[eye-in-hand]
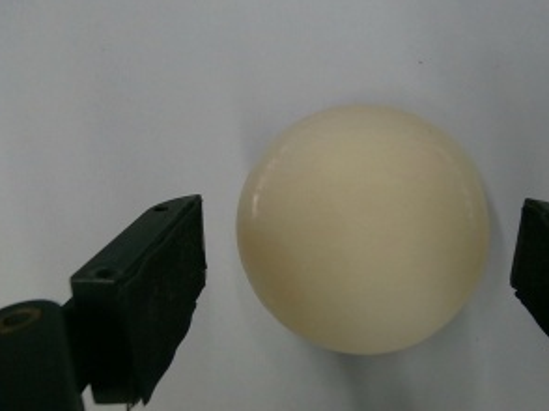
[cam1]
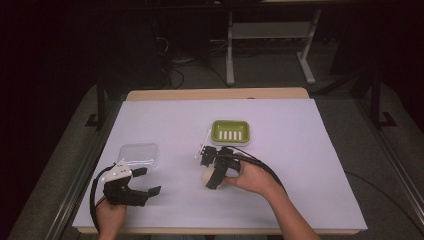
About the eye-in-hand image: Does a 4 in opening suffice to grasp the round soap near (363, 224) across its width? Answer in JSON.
{"answer": true}
